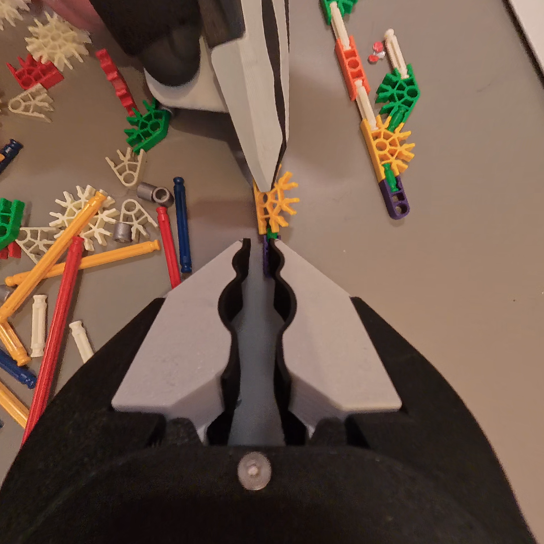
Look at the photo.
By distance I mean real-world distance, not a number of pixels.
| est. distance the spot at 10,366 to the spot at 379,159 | 234 mm |
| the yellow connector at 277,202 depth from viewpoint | 156 mm |
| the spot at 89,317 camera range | 158 mm |
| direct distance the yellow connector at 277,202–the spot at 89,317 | 122 mm |
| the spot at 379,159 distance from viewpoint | 173 mm |
